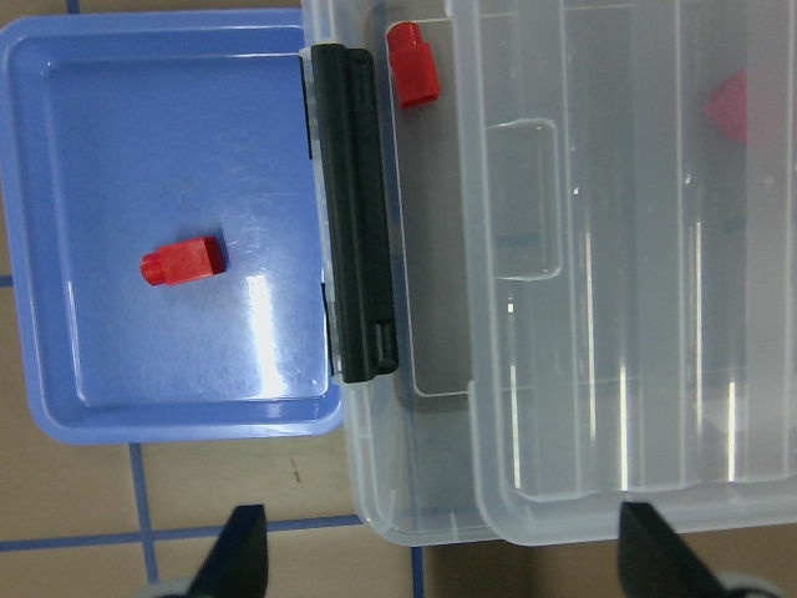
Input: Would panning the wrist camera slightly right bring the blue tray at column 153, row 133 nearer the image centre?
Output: No.
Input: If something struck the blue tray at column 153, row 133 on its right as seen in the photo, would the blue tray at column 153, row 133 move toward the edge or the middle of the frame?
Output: The edge.
